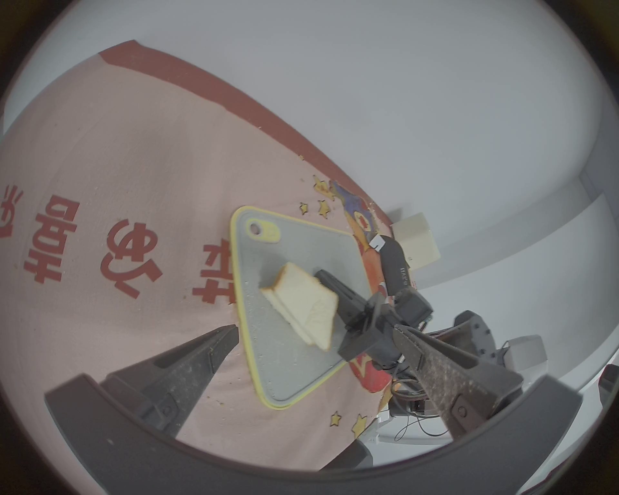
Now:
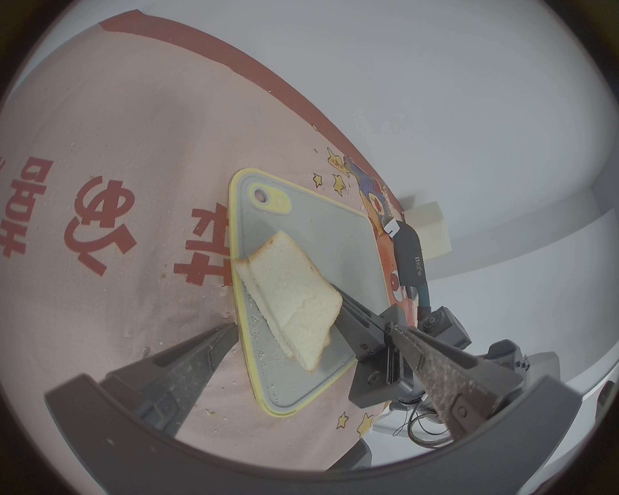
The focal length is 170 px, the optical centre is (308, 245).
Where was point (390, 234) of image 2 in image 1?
[376, 248]
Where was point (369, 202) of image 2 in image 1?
[354, 221]
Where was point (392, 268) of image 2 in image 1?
[380, 280]
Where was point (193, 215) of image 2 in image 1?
[205, 249]
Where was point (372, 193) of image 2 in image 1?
[357, 211]
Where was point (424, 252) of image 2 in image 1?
[412, 262]
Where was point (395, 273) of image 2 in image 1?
[382, 284]
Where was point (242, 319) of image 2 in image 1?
[244, 328]
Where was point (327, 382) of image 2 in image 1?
[317, 381]
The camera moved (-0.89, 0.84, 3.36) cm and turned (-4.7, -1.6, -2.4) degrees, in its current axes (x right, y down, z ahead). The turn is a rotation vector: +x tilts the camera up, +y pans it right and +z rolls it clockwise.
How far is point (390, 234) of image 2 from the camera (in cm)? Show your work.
In image 1: (376, 248)
Lens distortion: small
With the camera's turn undone = (376, 248) rotated by (4.7, 1.6, 2.4) degrees = (382, 237)
Shift in x = 382 − 390 = -8 px, too small to triangulate
Depth by eye ≈ 37.3 cm
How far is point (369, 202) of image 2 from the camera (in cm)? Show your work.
In image 1: (354, 221)
Lens distortion: small
With the camera's turn undone = (354, 221) rotated by (4.7, 1.6, 2.4) degrees = (361, 208)
Shift in x = 361 − 369 = -8 px, too small to triangulate
Depth by eye ≈ 35.0 cm
